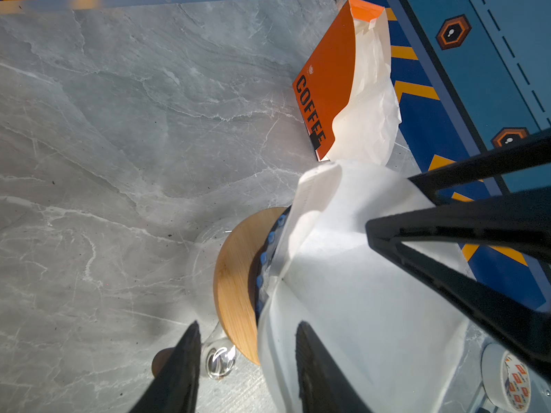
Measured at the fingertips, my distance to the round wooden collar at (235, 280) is 0.06 m.
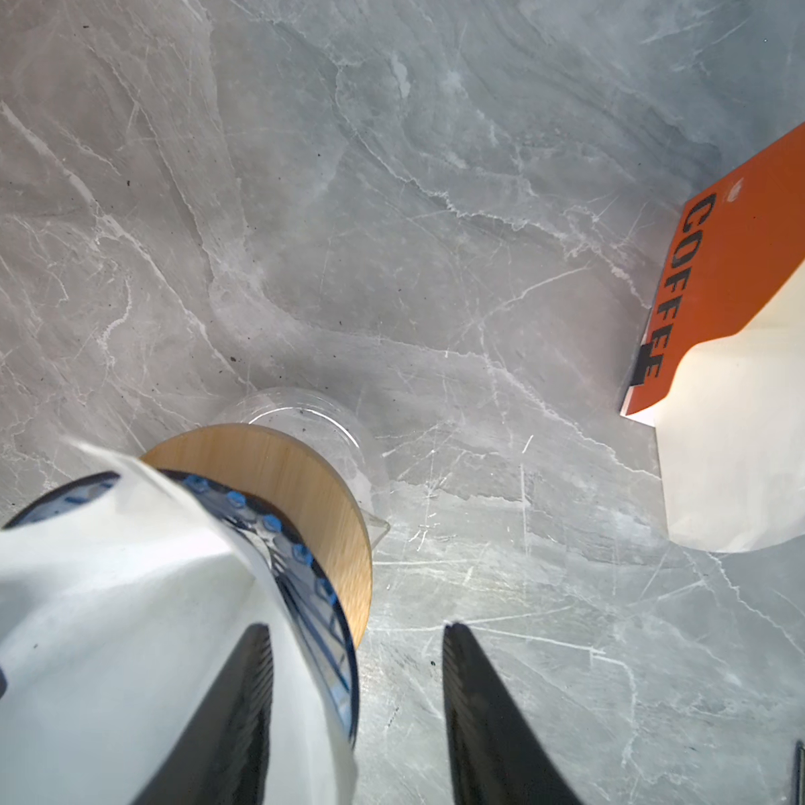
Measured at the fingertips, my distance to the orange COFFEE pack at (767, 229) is 0.22 m.
